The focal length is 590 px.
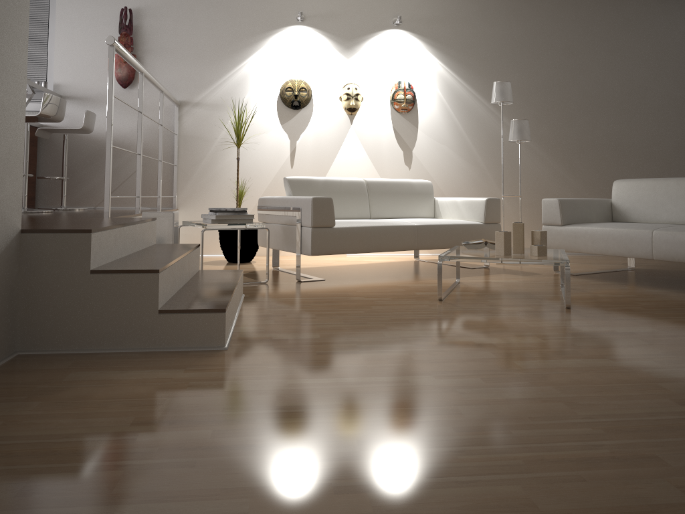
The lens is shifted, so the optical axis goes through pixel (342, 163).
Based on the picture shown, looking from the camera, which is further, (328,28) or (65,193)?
(328,28)

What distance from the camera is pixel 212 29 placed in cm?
577

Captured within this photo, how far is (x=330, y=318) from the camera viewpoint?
2.80 metres

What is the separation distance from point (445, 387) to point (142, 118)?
10.1 feet

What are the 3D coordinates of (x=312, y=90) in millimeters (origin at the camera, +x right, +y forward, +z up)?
(-297, 5845, 730)

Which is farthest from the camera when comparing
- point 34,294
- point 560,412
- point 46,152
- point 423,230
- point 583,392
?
point 46,152

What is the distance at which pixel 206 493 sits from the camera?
1.14 m

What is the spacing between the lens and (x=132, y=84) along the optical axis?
5654 mm

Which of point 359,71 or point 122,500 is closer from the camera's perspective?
point 122,500

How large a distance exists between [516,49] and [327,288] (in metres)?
3.66

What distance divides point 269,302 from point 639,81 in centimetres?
496

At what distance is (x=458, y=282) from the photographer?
3961mm

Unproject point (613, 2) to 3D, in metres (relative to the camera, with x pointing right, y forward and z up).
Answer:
(2.90, 6.26, 1.72)

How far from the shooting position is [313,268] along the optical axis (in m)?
4.76

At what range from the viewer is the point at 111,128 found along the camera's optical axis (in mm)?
3386

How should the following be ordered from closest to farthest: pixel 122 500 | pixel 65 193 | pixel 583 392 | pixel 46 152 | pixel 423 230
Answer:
pixel 122 500 → pixel 583 392 → pixel 423 230 → pixel 65 193 → pixel 46 152

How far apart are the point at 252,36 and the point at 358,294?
128 inches

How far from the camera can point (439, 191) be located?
5.93 m

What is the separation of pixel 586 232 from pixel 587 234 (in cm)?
2

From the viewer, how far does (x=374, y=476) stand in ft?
3.99

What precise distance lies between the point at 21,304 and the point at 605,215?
410 cm

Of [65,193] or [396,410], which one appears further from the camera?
[65,193]

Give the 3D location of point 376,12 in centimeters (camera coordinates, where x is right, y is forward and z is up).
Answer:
(35, 597, 154)
